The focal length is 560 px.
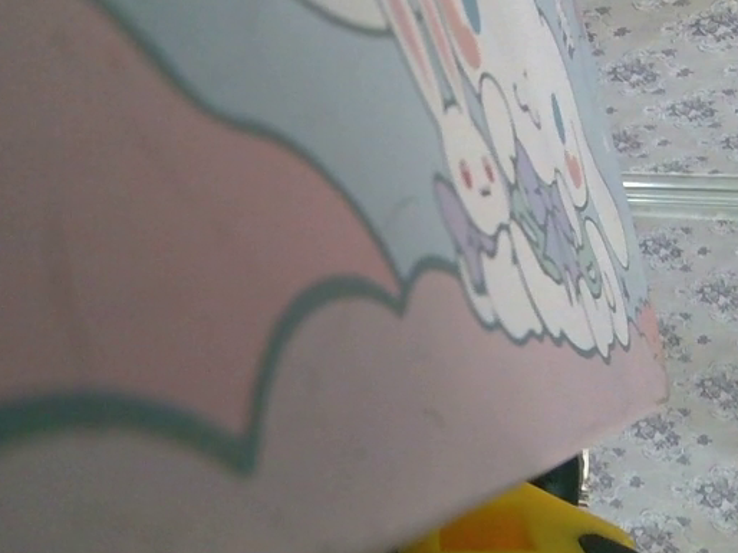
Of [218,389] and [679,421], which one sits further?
[679,421]

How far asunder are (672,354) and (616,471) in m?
0.15

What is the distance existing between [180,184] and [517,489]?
0.06 m

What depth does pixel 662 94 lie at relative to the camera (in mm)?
590

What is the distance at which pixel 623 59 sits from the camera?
56.0 cm

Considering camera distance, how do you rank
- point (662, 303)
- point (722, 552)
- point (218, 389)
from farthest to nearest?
point (662, 303), point (722, 552), point (218, 389)

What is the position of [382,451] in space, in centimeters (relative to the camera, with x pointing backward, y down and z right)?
(-5.1, 1.6, 0.1)

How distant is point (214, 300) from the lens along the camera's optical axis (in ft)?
0.14

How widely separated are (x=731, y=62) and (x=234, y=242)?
2.093 ft

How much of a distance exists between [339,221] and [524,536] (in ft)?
0.13

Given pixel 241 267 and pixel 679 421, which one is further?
pixel 679 421

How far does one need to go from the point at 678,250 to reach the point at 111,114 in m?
0.79

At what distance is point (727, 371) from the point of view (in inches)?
25.07

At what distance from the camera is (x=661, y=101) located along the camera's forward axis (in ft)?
1.96

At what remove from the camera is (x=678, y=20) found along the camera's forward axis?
51.1 centimetres

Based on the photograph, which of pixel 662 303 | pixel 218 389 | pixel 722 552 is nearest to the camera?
pixel 218 389

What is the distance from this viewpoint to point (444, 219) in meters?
0.07

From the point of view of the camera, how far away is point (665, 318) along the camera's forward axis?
26.69 inches

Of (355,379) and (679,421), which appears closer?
(355,379)

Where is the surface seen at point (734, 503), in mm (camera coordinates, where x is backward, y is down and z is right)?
(-578, 223, 360)

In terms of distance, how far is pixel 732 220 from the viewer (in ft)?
2.35

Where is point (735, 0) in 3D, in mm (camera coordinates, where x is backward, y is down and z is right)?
(-485, -232, 309)
